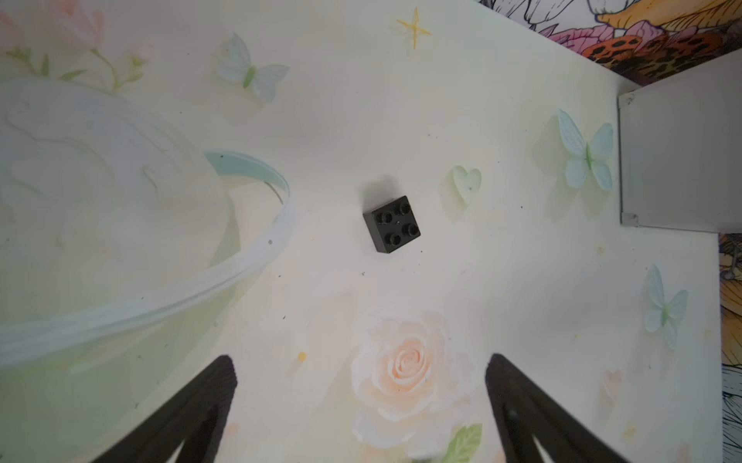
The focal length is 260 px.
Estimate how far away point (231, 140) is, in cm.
17.7
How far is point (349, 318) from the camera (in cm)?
20.1
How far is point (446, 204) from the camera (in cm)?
23.9
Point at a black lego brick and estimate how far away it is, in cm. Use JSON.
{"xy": [391, 224], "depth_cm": 19.5}
